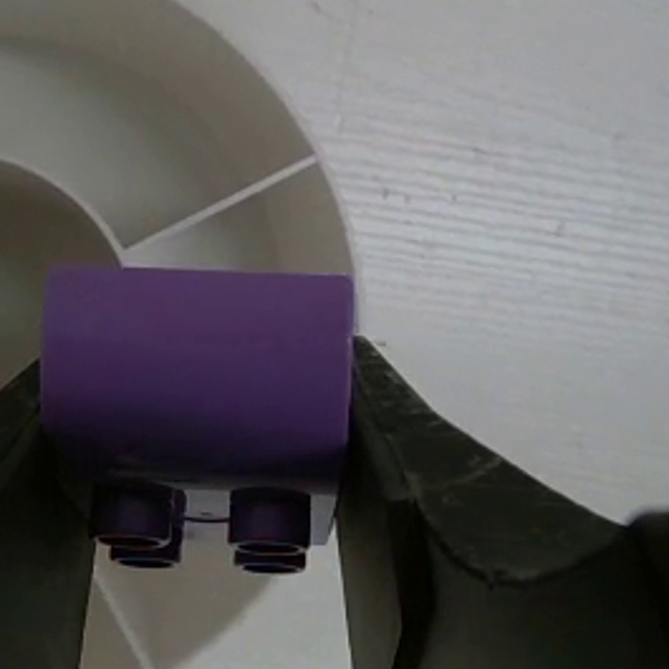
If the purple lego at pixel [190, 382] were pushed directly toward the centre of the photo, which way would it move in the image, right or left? right
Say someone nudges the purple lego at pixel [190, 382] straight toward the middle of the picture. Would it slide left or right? right
